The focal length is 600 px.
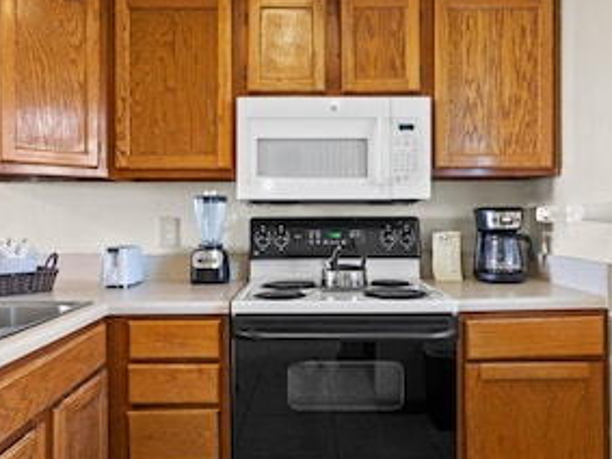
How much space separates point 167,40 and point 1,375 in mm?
1523

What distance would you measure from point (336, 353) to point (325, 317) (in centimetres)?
13

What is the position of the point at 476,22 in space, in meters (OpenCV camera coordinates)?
(0.70, -0.85, 2.44)

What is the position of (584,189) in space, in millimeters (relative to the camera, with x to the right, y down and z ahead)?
(1040, -152, 2245)

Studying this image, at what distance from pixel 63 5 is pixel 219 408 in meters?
1.62

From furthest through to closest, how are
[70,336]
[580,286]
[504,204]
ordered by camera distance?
[504,204] → [580,286] → [70,336]

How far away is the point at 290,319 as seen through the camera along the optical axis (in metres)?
2.04

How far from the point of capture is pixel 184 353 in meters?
2.08

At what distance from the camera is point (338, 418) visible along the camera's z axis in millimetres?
2028

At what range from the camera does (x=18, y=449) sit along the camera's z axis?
1448mm

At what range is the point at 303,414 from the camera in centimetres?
203

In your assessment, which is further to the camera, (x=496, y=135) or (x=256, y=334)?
(x=496, y=135)

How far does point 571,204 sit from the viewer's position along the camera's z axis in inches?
91.8

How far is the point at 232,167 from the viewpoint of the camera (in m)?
2.46

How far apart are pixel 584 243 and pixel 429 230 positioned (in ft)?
2.27

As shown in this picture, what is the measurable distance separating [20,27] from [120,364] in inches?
50.1

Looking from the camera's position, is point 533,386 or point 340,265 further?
point 340,265

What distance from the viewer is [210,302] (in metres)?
2.10

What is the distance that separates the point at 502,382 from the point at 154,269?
1.53 m

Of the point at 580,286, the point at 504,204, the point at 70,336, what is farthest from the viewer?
the point at 504,204

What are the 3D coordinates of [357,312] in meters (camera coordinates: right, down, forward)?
(0.18, 0.28, 2.04)

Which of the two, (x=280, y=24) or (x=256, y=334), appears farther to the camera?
(x=280, y=24)

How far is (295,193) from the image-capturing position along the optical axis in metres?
2.40
